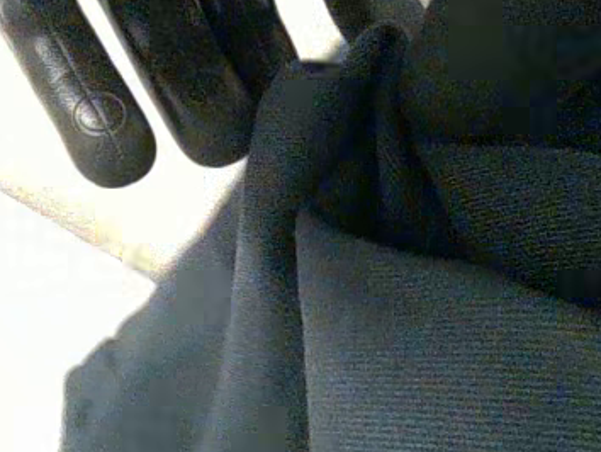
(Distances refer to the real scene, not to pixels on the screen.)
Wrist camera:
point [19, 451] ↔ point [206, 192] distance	23.1 cm
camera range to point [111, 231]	50.3 cm
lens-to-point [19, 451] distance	49.4 cm
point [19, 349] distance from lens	47.5 cm
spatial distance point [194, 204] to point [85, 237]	8.5 cm
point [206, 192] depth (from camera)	50.5 cm
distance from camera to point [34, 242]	46.1 cm
